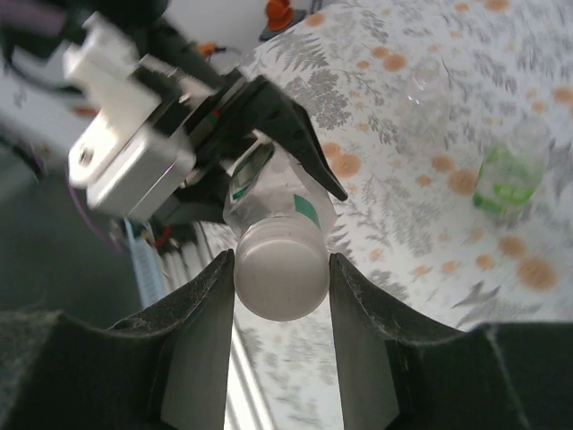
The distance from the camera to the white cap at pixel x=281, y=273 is 5.2 inches.
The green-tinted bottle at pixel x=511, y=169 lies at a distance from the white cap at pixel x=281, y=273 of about 13.3 inches.
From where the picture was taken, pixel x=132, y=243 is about 24.4 inches away.
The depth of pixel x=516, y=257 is 17.2 inches.
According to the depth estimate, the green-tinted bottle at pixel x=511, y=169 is 14.3 inches from the camera.
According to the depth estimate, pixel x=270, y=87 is 7.0 inches from the camera.
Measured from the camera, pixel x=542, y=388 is 1.2 inches away.
